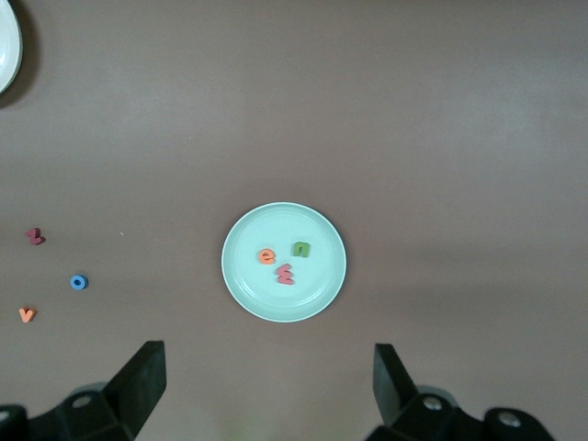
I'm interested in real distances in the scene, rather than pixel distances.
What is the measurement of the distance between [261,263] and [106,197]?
0.904 feet

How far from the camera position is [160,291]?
60.3cm

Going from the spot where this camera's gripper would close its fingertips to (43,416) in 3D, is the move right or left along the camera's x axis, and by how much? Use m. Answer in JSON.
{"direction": "left", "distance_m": 0.066}

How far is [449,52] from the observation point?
0.528 meters

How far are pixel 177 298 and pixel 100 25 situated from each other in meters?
0.444

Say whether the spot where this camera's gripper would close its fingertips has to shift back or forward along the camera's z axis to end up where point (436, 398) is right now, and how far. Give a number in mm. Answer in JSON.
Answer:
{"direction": "back", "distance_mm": 58}

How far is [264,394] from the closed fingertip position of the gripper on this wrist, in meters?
0.531

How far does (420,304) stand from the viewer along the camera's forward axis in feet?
1.951

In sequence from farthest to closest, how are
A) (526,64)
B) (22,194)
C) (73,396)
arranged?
(22,194) → (526,64) → (73,396)

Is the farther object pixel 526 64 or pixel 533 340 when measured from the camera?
pixel 533 340

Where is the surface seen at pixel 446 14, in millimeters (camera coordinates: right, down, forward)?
(222, -306, 519)

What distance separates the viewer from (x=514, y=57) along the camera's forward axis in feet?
1.728

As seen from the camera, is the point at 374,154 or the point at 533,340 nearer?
the point at 374,154

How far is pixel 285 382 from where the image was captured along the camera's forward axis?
0.626 meters

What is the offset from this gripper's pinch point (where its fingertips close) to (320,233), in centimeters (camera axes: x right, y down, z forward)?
(4.9, -4.1, 40.6)

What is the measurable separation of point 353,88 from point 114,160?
1.291ft

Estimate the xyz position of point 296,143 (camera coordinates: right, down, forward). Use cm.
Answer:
(0.0, -12.2, 55.6)

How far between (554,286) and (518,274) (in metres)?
0.064

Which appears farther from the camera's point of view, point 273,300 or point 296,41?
point 273,300

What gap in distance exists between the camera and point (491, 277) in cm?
58.4

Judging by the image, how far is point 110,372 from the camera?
63.2cm

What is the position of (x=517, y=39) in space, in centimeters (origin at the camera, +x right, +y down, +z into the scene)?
(32.9, -27.0, 52.3)

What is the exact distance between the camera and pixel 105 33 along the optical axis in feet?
1.754

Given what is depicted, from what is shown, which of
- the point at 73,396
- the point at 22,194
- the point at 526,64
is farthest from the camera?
the point at 22,194

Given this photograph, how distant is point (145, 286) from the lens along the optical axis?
1.976 ft

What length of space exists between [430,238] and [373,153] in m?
0.166

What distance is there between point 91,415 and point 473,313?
0.618 metres
